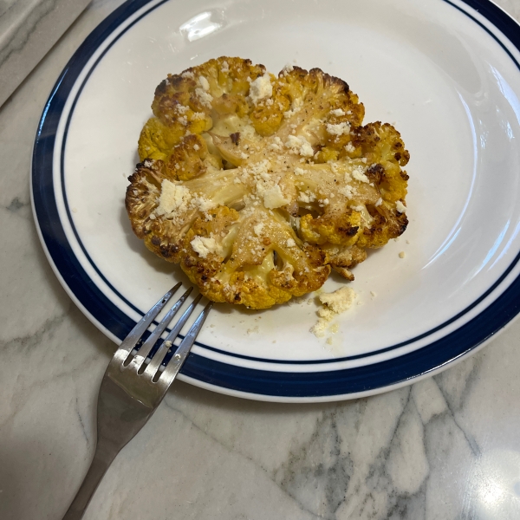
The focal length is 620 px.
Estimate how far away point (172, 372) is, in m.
0.285
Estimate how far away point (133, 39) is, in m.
0.363
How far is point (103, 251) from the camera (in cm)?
31.7
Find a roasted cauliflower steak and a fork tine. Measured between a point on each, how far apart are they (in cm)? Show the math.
Roasted cauliflower steak: at (263, 179), depth ≈ 30.6 cm
Fork tine: at (184, 348), depth ≈ 29.0 cm
Gap across the image ≈ 8.9 cm
Depth gap = 30.6 - 29.0 = 1.6 cm
Distance = √(gap across the image² + depth gap²) = √(8.9² + 1.6²) = 9.0 cm
